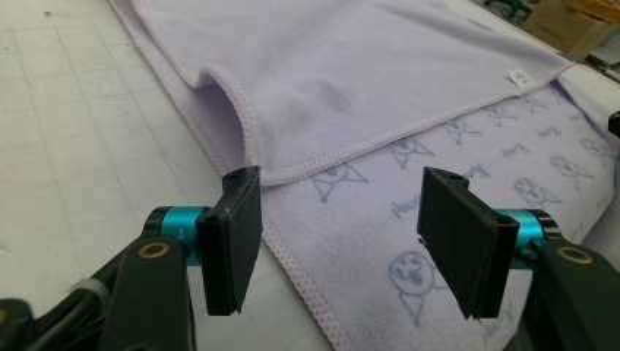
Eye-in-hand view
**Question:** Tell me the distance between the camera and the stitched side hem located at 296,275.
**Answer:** Depth: 11.8 cm.

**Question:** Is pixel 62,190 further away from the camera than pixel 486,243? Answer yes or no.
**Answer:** Yes

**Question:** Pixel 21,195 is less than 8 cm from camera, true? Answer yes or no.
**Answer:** No

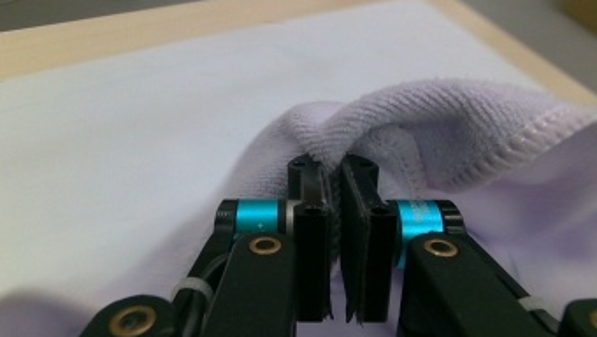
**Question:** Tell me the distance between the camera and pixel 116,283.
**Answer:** Depth: 16.1 cm.

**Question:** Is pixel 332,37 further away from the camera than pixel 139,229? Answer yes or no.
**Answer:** Yes

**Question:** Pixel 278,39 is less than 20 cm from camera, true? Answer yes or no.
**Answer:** No

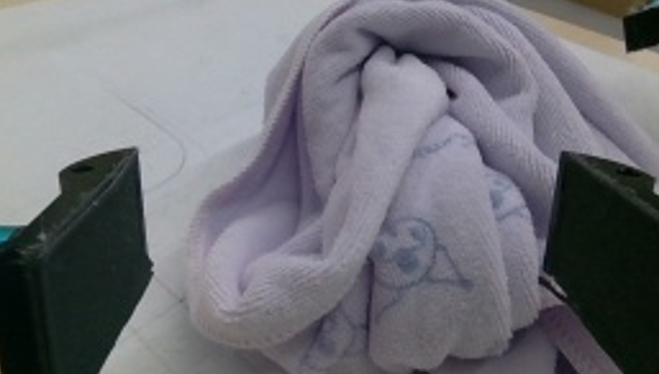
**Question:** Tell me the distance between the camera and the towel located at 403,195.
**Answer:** Depth: 16.1 cm.

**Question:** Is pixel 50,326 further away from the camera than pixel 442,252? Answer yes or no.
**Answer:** No

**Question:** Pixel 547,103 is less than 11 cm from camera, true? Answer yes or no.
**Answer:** No

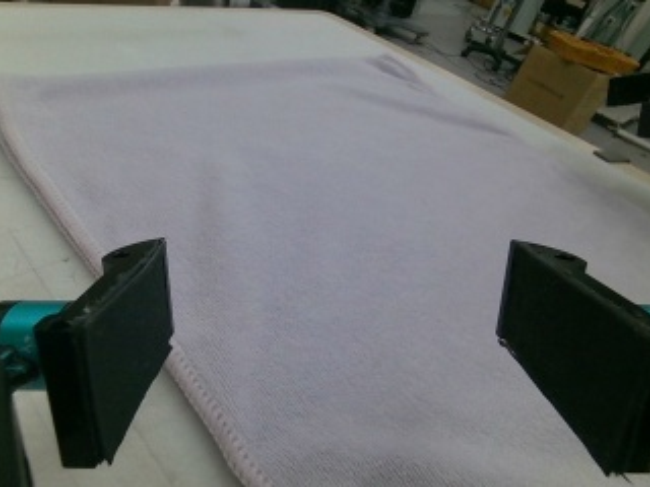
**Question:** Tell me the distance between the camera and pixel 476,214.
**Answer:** Depth: 28.7 cm.

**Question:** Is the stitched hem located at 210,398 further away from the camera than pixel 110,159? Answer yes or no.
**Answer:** No

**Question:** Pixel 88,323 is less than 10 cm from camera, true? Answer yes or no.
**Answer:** Yes

